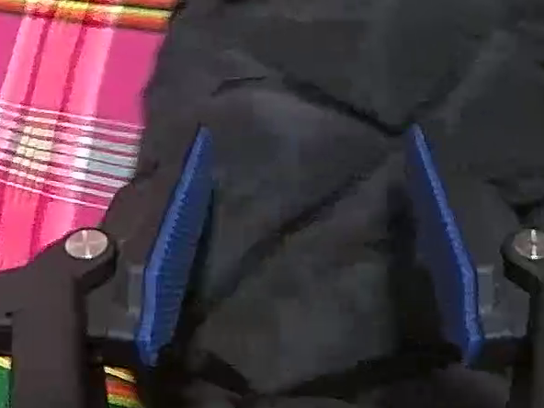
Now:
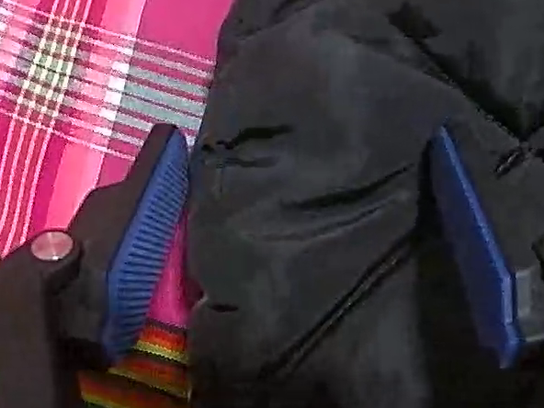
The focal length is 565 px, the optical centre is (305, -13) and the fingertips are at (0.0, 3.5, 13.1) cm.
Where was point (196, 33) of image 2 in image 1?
[136, 108]
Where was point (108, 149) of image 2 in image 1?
[81, 201]
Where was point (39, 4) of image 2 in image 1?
[23, 101]
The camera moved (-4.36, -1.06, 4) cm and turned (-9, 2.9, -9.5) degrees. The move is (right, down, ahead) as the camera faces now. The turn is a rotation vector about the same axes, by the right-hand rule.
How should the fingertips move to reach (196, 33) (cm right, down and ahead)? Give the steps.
Same point in image 1: (136, 108)
Lens distortion: too large to triangulate
Depth by eye: about 15.4 cm
Right of the camera = (x - centre x) * depth / focal length = (196 - 305) * 15.4 / 565 = -3.0 cm
Down from the camera = (y - centre y) * depth / focal length = (33 - (-13)) * 15.4 / 565 = 1.3 cm
From the fingertips = (right, down, depth) - fingertips = (-3.0, 1.3, 15.4) - (0.0, 3.5, 13.1) = (-3.0, -2.2, 2.3) cm
Would closing now pinch that exact spot? no
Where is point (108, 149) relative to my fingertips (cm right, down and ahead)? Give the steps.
Same point in image 1: (81, 201)
Lens distortion: too large to triangulate
Depth by eye: about 13.6 cm
Right of the camera: about -5.1 cm
Down from the camera: about 4.2 cm
From the fingertips = (right, down, depth) - fingertips = (-5.1, 4.2, 13.6) - (0.0, 3.5, 13.1) = (-5.1, 0.7, 0.5) cm
Would closing now pinch that exact spot? no
